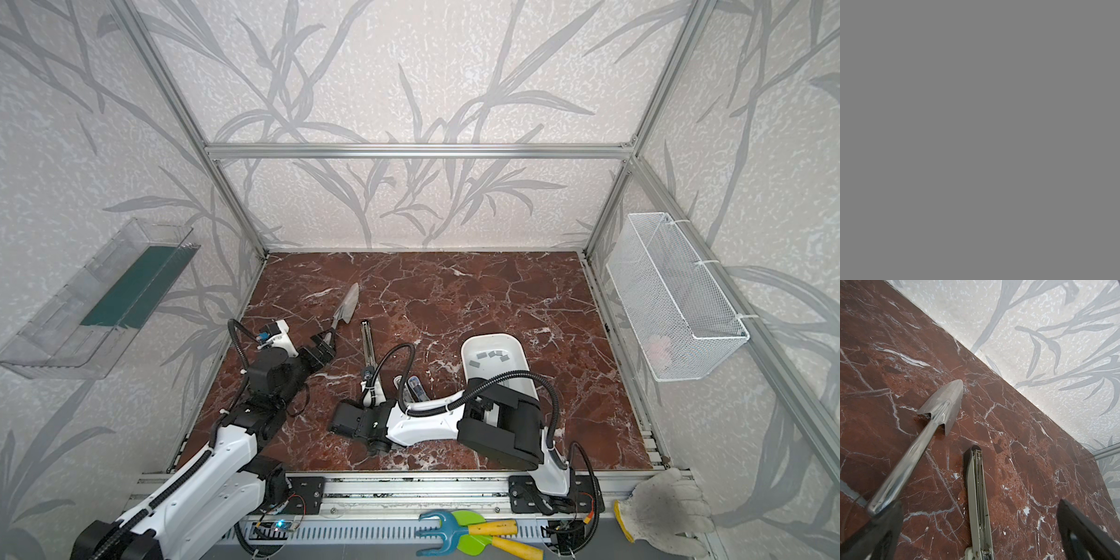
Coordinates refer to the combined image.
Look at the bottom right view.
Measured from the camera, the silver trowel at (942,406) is 275 millimetres away.
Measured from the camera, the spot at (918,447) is 210 millimetres away.
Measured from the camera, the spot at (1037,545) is 302 millimetres away.
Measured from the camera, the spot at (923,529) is 197 millimetres away.
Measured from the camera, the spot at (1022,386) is 602 millimetres away.
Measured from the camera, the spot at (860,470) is 184 millimetres away.
